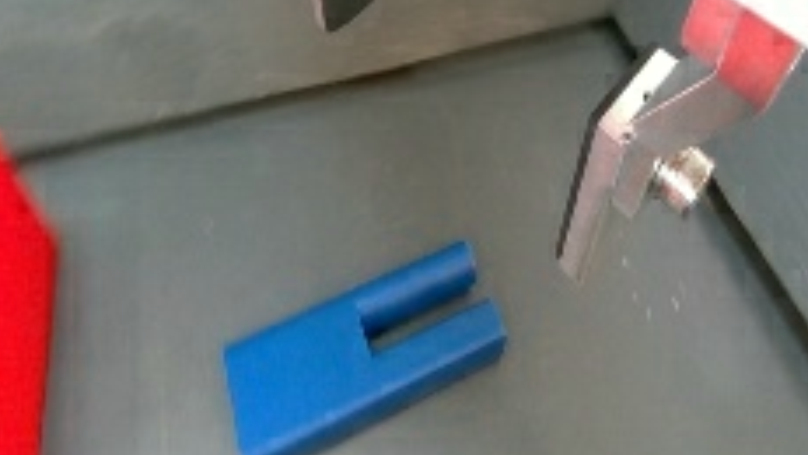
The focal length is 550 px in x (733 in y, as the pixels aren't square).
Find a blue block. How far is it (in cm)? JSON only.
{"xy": [299, 386], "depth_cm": 19.2}
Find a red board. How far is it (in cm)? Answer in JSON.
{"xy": [22, 246], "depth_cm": 20.3}
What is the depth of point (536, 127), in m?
0.28
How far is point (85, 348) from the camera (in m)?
0.21
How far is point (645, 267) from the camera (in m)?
0.24
